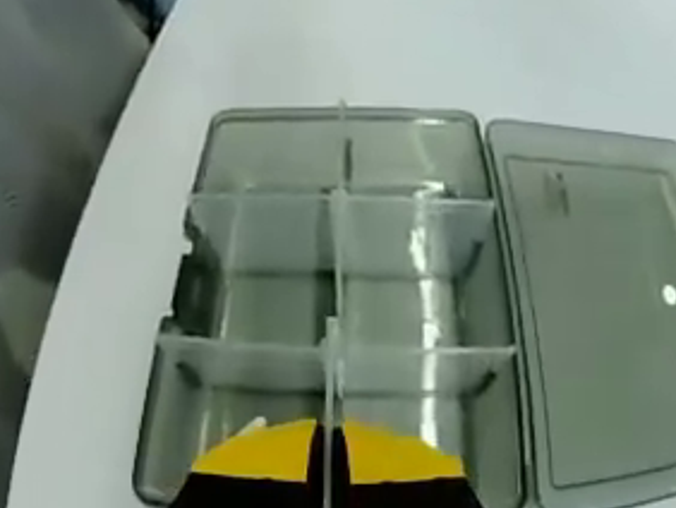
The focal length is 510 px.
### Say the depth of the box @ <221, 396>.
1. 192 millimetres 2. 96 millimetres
1

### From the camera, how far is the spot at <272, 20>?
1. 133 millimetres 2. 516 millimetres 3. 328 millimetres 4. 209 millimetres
3

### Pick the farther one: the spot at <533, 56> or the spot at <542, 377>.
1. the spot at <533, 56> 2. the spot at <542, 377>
1

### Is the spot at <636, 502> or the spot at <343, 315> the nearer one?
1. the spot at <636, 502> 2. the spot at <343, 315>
1

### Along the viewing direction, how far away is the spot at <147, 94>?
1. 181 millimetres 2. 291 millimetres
2

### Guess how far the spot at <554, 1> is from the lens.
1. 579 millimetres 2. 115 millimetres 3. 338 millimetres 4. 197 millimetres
3

